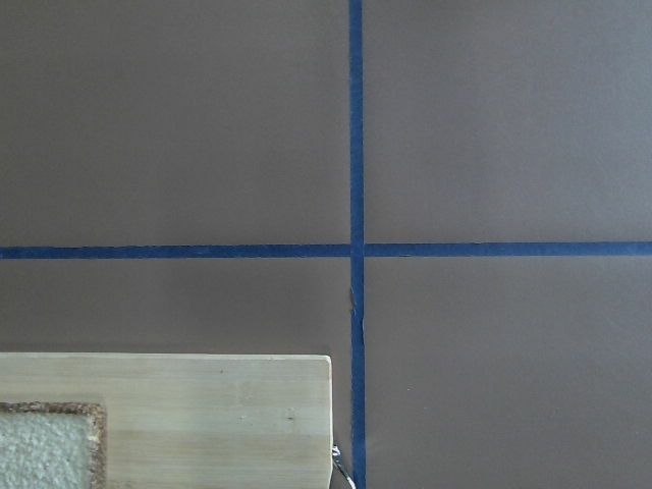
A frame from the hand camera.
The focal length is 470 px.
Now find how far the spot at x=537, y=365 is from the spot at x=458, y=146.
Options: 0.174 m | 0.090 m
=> 0.174 m
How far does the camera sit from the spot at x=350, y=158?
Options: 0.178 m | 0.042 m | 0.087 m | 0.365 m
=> 0.365 m
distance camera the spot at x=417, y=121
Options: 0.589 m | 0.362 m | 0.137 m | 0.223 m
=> 0.362 m
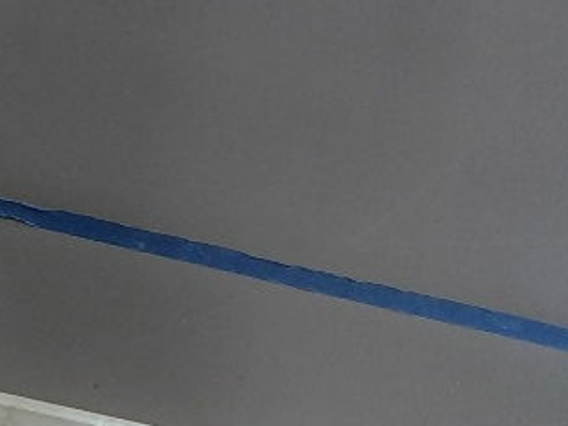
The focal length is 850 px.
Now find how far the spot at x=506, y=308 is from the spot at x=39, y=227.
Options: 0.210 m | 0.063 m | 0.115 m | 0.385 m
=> 0.210 m
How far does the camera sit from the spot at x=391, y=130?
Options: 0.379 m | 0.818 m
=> 0.379 m
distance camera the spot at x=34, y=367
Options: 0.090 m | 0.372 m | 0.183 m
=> 0.372 m
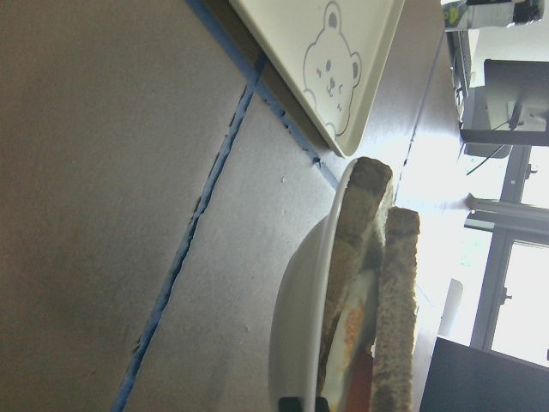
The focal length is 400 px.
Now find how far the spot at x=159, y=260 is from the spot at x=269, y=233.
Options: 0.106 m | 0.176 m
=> 0.106 m
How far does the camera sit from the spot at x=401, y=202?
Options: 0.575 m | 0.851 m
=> 0.575 m
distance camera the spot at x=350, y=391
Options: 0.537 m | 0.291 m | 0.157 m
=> 0.157 m
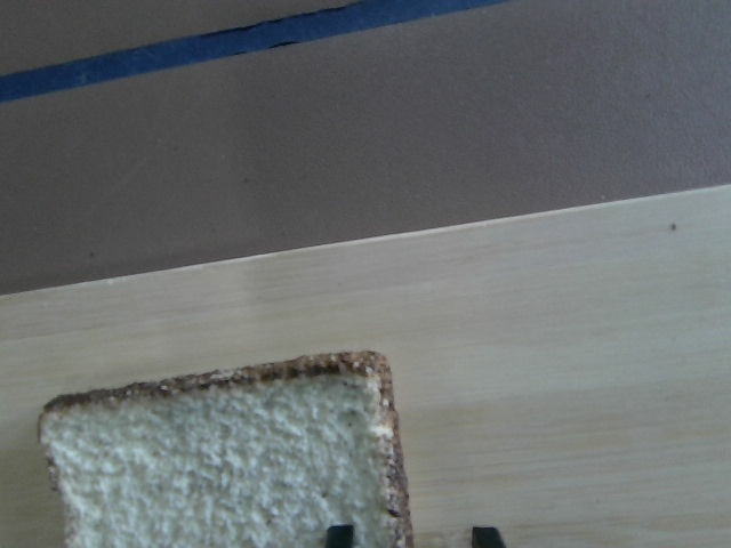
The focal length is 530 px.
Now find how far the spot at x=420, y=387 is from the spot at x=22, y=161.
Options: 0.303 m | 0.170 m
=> 0.170 m
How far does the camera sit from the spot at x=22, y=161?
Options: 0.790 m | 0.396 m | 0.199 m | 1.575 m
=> 0.199 m
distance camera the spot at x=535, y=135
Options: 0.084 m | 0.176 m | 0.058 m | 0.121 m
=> 0.176 m
